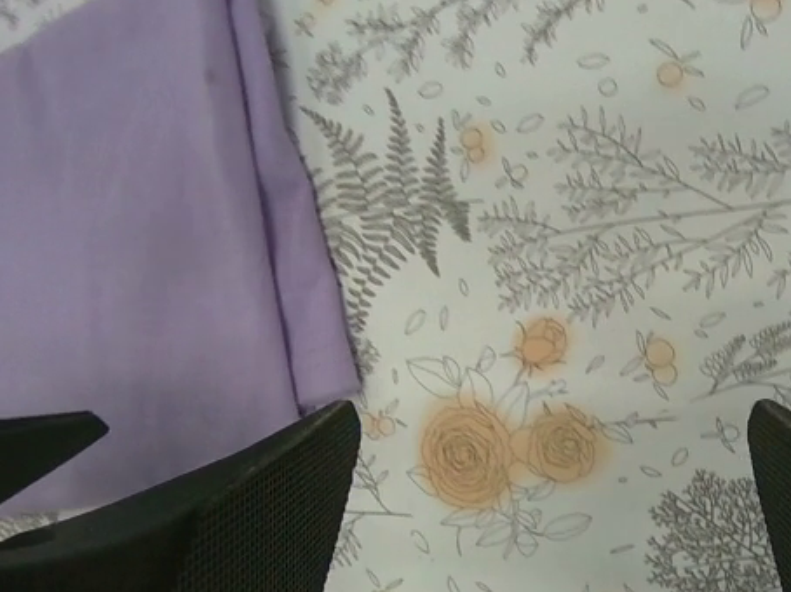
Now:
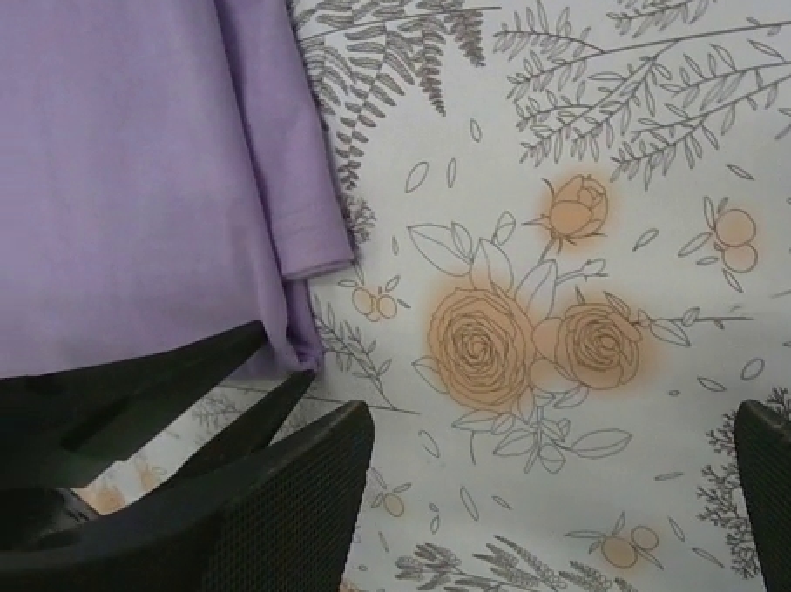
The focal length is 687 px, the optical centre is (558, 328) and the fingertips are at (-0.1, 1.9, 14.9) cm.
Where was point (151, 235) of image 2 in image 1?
[181, 374]
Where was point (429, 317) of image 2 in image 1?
[423, 433]
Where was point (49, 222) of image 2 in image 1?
[84, 365]
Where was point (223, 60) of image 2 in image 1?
[262, 237]
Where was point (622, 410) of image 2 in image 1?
[583, 497]
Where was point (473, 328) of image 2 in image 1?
[460, 439]
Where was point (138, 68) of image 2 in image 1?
[187, 242]
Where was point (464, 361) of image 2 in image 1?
[452, 467]
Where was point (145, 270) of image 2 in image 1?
[171, 405]
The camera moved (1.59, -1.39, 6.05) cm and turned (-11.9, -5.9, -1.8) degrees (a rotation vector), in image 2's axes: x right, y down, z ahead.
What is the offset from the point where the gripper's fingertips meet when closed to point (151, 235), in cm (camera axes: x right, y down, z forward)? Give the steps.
Match in image 1: (181, 374)
Lens distortion: small
With the camera's turn undone = (181, 374) rotated by (11.9, 5.9, 1.8) degrees = (267, 221)
Shift in x = 267 - 151 = 116 px
Pixels from centre = 267 - 558 = -291 px
Depth = (focal length * move right - pixels from centre * move ahead) / shift = (687 * 1.59 - (-291) * 6.05) / 116 = (1092.33 - (-1760.55)) / 116 = 2852.88 / 116 = 24.6 cm
Right of the camera = (x - centre x) * depth / focal length = (151 - 558) * 24.6 / 687 = -14.6 cm
Down from the camera = (y - centre y) * depth / focal length = (235 - 328) * 24.6 / 687 = -3.3 cm
Offset = (right, down, depth) - fingertips = (-14.6, -3.3, 24.6) - (-0.1, 1.9, 14.9) = (-14.5, -5.2, 9.7) cm
Between the fingers? no
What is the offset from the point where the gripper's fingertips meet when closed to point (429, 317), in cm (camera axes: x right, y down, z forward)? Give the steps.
Match in image 1: (423, 433)
Lens distortion: small
With the camera's turn undone = (423, 433) rotated by (11.9, 5.9, 1.8) degrees = (495, 286)
Shift in x = 495 - 429 = 66 px
Pixels from centre = 495 - 558 = -63 px
Depth = (focal length * move right - pixels from centre * move ahead) / shift = (687 * 1.59 - (-63) * 6.05) / 66 = (1092.33 - (-381.15)) / 66 = 1473.48 / 66 = 22.3 cm
Right of the camera = (x - centre x) * depth / focal length = (429 - 558) * 22.3 / 687 = -4.2 cm
Down from the camera = (y - centre y) * depth / focal length = (317 - 328) * 22.3 / 687 = -0.4 cm
Offset = (right, down, depth) - fingertips = (-4.2, -0.4, 22.3) - (-0.1, 1.9, 14.9) = (-4.1, -2.3, 7.4) cm
Between the fingers? no
